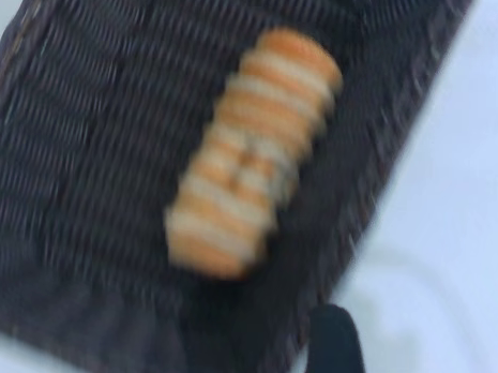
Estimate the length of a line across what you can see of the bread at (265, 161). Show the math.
True size: about 6.2 cm
Endpoints: (205, 133), (298, 177)
Size in the image = sqrt((298 - 205)^2 + (177 - 133)^2) = 103 px
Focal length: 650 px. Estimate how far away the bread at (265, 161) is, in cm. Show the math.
Depth = focal length * true size / size in the image = 650 * 6.2 / 103 = 39.1 cm
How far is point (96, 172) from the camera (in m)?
0.42
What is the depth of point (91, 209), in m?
0.42
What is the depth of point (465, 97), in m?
0.43
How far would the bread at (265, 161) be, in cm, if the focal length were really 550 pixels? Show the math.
Depth = focal length * true size / size in the image = 550 * 6.2 / 103 = 33.1 cm
